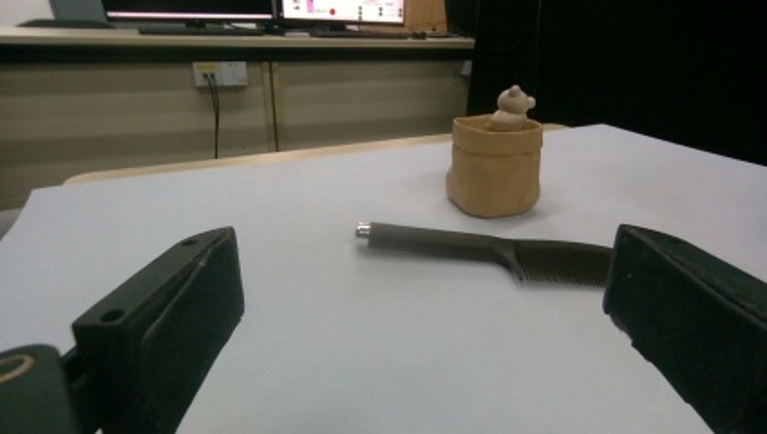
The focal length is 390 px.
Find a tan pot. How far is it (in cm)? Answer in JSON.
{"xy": [491, 181], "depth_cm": 32.8}
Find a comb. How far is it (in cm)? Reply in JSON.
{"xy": [545, 261], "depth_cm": 27.6}
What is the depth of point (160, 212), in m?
0.333
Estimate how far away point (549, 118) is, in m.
1.356
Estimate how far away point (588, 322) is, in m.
0.234
